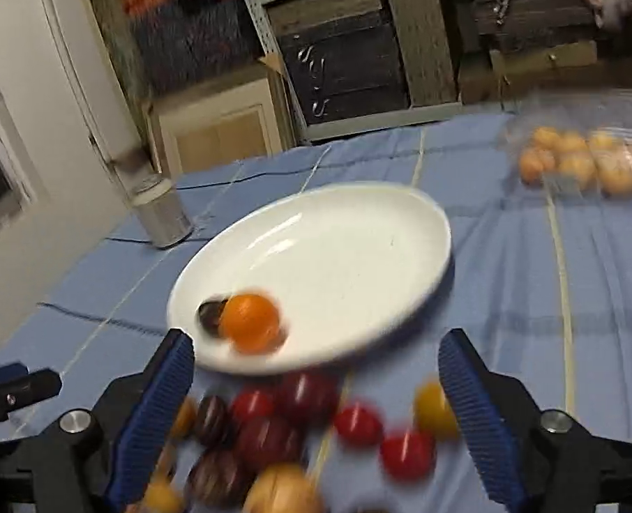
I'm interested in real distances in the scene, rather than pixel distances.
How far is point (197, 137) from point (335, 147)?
1027 mm

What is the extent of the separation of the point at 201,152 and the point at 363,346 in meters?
1.39

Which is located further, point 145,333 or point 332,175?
point 332,175

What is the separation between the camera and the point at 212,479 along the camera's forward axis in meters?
0.23

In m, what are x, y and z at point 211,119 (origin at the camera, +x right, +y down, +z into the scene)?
(-0.380, -0.494, 1.470)

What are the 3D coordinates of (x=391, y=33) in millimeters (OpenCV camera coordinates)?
(242, -703, 1216)

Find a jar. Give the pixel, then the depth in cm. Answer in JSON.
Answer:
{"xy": [162, 212], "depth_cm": 54.4}

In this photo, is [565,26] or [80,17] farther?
[80,17]

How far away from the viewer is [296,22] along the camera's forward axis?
1.29 m

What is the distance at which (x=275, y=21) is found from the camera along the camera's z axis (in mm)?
1309

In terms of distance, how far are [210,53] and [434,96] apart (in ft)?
2.84

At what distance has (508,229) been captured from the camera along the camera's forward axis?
367 mm

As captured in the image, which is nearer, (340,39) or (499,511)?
(499,511)

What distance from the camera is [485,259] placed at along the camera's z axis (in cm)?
34.4

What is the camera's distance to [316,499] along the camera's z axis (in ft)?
0.67

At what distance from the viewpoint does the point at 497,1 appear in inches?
40.45

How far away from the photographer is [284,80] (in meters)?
1.34

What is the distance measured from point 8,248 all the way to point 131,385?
1.48 metres

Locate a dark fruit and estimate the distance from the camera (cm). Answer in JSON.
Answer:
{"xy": [211, 317], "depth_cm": 34.9}

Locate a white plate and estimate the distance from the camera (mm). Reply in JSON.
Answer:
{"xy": [343, 244], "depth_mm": 431}
